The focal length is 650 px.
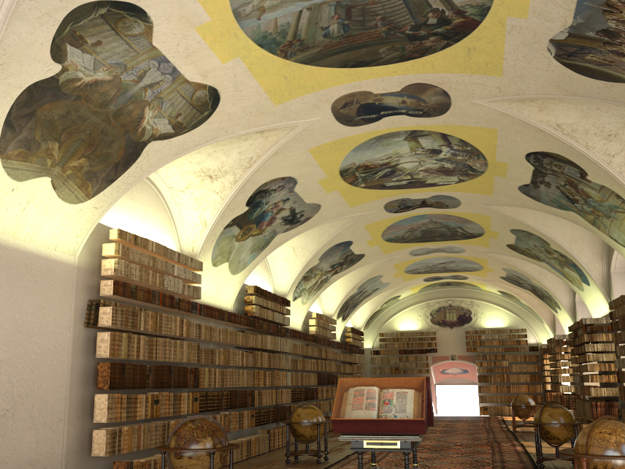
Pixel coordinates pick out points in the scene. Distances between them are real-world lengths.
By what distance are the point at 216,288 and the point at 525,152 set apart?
8.66 metres

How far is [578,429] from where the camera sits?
20.7 m

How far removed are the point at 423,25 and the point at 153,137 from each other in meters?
5.04

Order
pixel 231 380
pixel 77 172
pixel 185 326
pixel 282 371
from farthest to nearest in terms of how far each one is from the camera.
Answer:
pixel 282 371 → pixel 231 380 → pixel 185 326 → pixel 77 172

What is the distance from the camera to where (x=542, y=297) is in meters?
31.2

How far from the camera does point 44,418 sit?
34.1ft

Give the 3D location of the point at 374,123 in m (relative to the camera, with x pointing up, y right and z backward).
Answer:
(2.44, 1.38, -14.35)

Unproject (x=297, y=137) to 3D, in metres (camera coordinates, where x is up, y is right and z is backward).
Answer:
(2.13, -0.33, -14.26)

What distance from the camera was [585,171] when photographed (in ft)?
46.9

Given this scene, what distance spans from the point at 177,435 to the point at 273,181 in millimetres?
7673

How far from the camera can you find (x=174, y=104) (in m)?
11.2

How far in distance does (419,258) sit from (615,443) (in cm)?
2165

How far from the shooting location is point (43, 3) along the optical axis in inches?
315

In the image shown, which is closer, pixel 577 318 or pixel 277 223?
pixel 277 223

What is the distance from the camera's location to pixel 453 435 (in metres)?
23.1

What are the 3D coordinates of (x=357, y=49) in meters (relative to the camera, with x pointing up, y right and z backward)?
(3.17, 0.77, -11.17)

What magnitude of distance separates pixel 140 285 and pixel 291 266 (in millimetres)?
10257

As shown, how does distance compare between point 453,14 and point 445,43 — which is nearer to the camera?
point 453,14

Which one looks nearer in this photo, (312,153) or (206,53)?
(206,53)

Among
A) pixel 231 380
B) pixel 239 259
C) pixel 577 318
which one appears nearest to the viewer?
pixel 231 380

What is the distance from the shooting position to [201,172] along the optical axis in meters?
14.8

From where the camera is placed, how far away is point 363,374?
39590 millimetres

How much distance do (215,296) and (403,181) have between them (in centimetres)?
622
